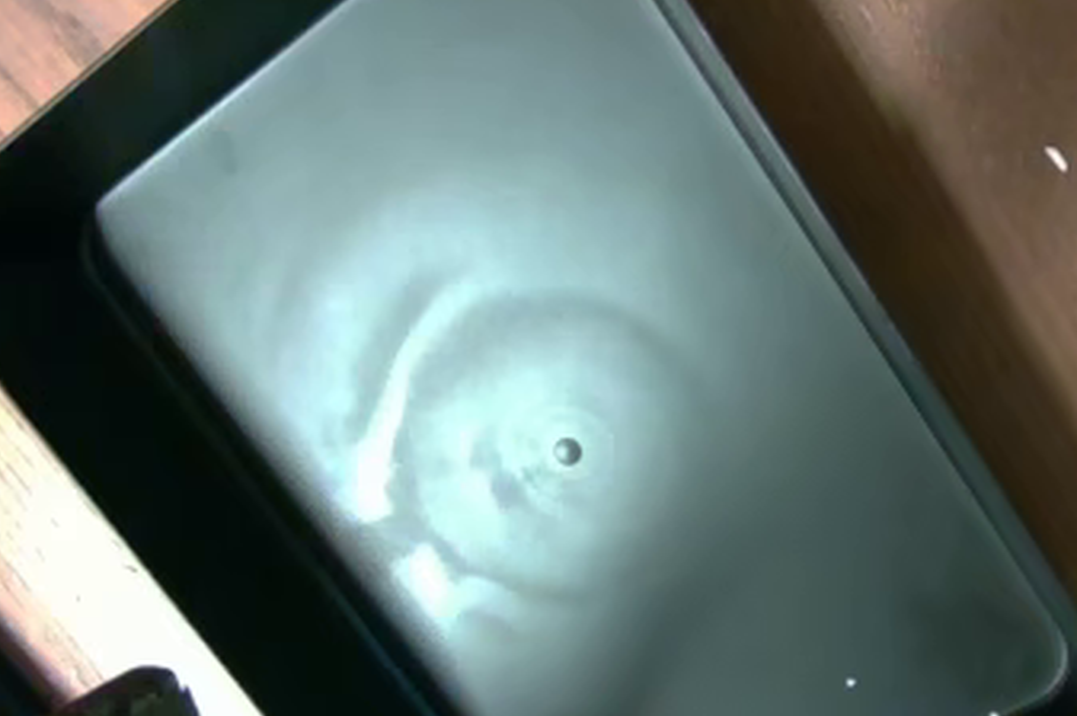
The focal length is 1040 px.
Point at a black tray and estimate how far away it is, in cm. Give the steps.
Location: (413, 305)
Endpoints: (222, 654), (843, 255)
Size in pixels = √((843 - 222)² + (654 - 255)²) = 738 px
Real size ≈ 18.6 cm
Depth = focal length × real size / size in pixels = 1040 × 18.6 / 738 = 26.2 cm
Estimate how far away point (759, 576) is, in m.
0.276
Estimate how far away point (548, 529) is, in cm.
28.1
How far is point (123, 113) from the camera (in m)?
0.245
